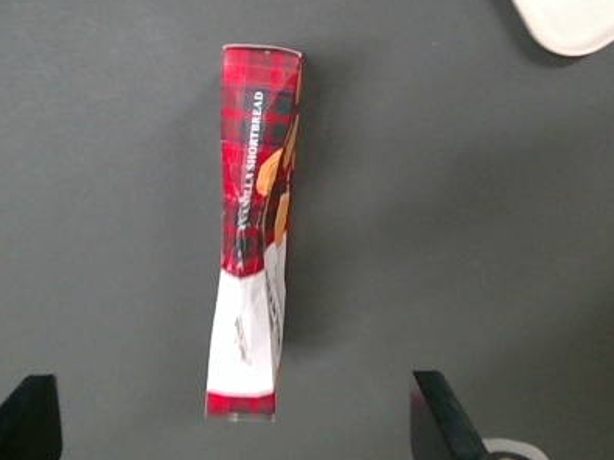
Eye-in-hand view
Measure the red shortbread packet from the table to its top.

Its top is 11.3 cm up.

